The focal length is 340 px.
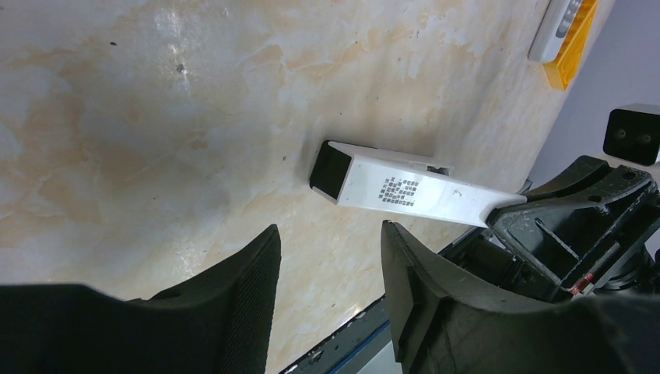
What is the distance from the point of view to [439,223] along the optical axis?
398mm

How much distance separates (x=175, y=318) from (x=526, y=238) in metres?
0.252

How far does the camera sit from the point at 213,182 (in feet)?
0.471

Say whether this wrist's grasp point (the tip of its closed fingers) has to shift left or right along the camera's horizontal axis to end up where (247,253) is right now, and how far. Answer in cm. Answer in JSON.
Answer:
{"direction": "left", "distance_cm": 2.8}

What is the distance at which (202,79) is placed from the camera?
0.120 m

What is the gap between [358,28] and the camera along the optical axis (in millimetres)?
163

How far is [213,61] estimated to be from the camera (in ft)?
0.392

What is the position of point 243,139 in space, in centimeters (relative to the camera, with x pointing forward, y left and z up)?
(14.4, 4.0, 2.1)

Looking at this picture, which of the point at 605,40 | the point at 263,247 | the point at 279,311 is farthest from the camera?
the point at 605,40

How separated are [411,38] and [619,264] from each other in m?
0.222

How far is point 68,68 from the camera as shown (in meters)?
0.091

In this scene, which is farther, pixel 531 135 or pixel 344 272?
pixel 531 135

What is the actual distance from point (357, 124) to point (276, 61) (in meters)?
0.072

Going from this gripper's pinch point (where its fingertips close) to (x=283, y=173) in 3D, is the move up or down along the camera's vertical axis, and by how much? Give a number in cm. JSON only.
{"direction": "up", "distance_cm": 2.6}

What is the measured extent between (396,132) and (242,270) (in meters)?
0.168

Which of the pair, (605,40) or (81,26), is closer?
(81,26)

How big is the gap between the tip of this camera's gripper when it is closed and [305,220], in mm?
58

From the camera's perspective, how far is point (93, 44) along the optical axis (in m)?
0.093

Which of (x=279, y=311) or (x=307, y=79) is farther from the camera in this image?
(x=279, y=311)

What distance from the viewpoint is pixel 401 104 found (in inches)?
8.72

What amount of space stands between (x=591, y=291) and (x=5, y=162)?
33.1 cm

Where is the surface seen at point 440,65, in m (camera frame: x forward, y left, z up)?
(0.235, -0.074, 0.085)

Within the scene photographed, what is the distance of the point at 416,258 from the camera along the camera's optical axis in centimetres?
10.6

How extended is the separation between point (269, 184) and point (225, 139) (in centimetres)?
3.7

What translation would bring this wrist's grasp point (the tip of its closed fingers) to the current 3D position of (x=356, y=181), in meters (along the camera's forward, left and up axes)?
(0.025, -0.011, 0.022)

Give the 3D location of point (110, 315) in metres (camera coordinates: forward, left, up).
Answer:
(0.038, 0.026, -0.015)

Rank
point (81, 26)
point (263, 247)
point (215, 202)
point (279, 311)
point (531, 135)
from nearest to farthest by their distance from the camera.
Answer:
1. point (81, 26)
2. point (263, 247)
3. point (215, 202)
4. point (279, 311)
5. point (531, 135)
